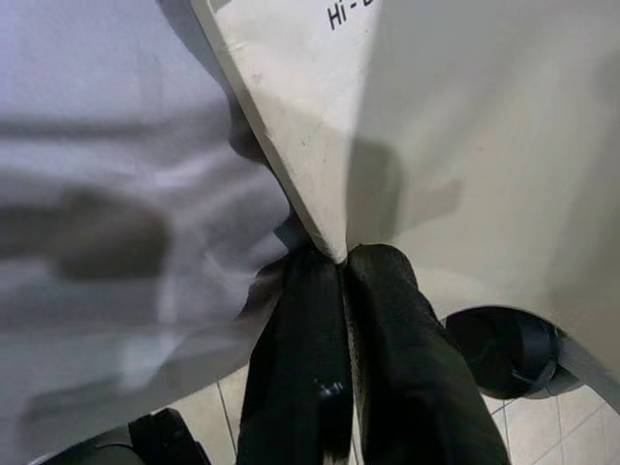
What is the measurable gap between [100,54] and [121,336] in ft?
0.182

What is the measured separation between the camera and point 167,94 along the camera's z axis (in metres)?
0.067

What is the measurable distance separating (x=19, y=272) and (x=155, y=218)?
0.024 meters

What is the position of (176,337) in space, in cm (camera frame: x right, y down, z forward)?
(-3.1, 2.4, 9.0)

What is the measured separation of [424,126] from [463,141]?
1.2cm

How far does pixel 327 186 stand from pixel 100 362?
0.062m

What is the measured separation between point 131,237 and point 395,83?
2.50 inches

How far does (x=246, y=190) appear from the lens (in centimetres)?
7.9

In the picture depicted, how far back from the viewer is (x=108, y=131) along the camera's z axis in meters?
0.066

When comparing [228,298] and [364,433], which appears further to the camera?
[228,298]

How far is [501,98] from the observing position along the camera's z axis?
0.095 meters

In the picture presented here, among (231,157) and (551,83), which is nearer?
(231,157)

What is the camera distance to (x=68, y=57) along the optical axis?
0.198 ft

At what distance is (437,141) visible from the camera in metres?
0.095

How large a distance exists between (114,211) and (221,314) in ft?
0.113

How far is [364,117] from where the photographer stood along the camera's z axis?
0.086m

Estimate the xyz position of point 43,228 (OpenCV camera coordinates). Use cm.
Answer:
(-4.6, -0.1, 6.7)

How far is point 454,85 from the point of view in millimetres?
91

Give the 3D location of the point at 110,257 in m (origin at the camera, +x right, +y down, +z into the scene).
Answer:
(-0.038, 0.005, 0.074)

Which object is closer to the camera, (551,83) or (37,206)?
(37,206)

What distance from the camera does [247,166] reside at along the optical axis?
0.077 m
